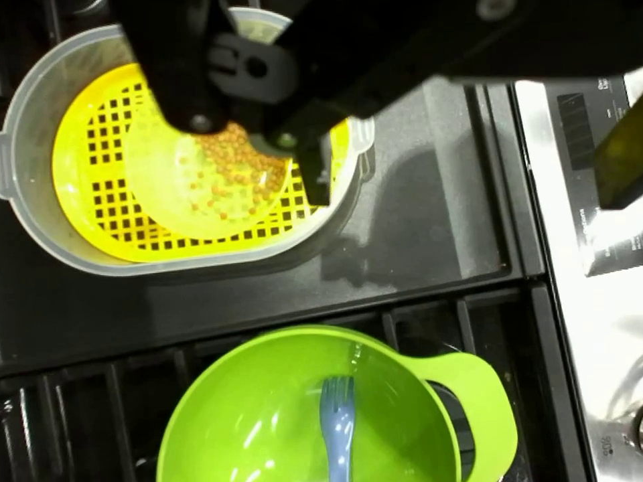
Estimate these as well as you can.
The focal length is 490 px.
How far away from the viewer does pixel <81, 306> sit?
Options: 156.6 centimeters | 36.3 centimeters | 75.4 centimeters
36.3 centimeters
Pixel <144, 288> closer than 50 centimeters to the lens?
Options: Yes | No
Yes
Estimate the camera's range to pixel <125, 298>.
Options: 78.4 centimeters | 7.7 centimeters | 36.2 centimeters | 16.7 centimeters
36.2 centimeters
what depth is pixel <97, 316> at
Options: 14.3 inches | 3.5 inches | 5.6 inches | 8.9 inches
14.3 inches
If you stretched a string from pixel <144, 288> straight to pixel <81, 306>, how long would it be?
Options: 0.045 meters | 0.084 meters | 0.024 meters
0.045 meters
